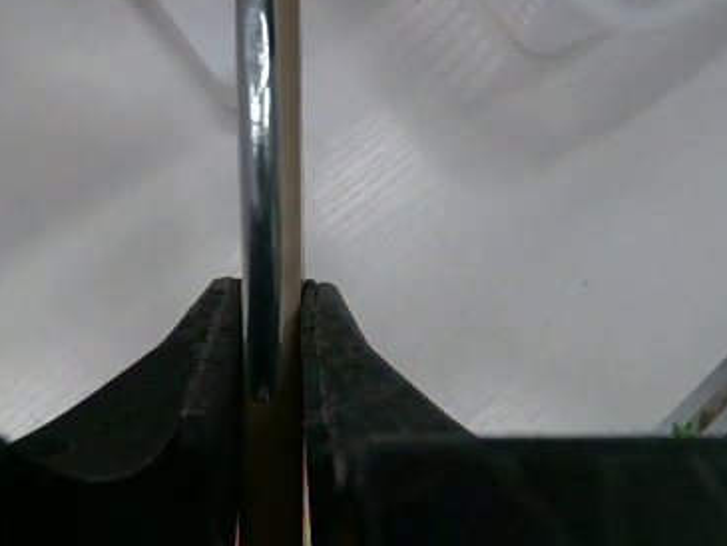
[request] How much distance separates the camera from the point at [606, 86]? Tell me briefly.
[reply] Maybe 45.6 cm.
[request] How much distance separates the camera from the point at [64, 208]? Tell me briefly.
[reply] Maybe 36.5 cm.
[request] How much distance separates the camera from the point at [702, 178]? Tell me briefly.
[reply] Maybe 45.9 cm.
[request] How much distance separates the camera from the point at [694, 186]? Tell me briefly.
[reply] Maybe 45.6 cm.
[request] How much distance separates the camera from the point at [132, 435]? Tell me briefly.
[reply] Maybe 7.8 cm.
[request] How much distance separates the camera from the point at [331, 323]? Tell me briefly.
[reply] Maybe 11.8 cm.
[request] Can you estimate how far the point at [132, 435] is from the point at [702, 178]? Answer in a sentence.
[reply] It comes to 44.4 cm.
